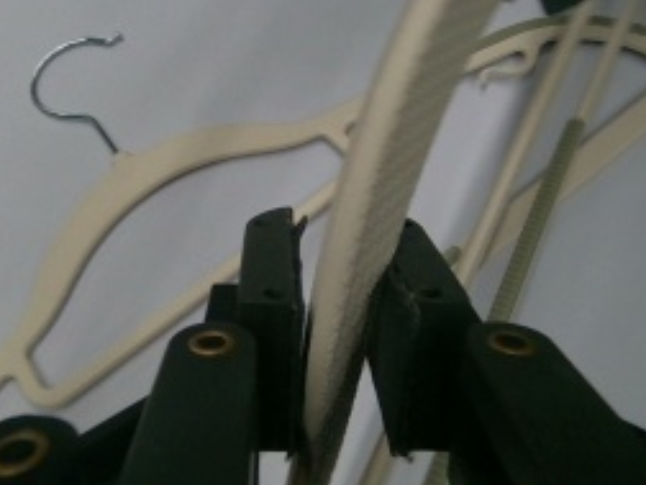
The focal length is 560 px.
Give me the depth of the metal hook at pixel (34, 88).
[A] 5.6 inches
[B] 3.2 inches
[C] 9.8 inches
[C]
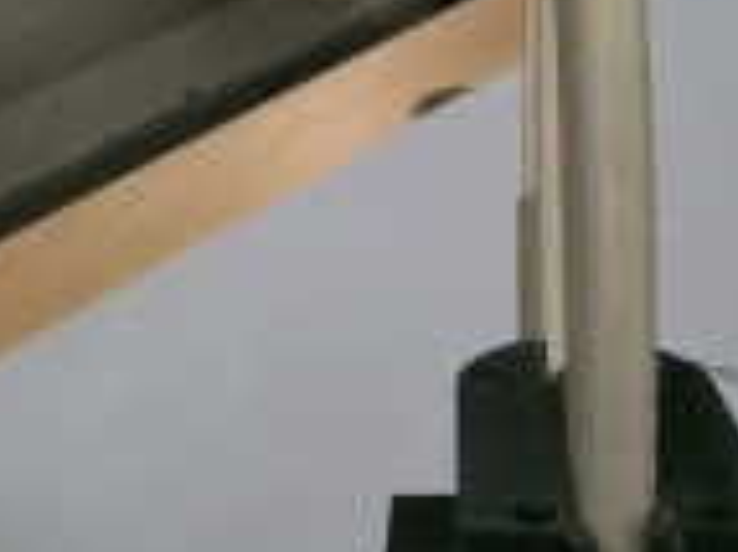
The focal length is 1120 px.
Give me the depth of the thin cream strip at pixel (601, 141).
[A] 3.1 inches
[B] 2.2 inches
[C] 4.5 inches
[A]
